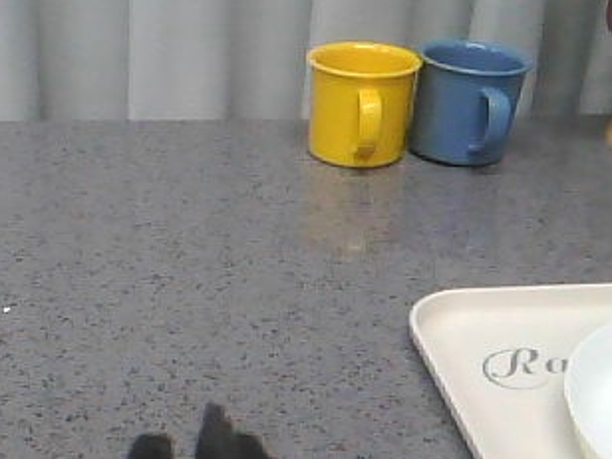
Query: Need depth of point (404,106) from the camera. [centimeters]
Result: 66.6 cm from the camera.
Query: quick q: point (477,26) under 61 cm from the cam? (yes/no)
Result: No.
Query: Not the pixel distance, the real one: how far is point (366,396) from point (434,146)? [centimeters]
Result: Looks like 29.0 cm.
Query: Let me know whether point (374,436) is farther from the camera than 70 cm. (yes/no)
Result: No.
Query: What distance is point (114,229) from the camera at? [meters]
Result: Maybe 0.572 m.
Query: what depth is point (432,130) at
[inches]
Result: It's roughly 26.9 in from the lens.
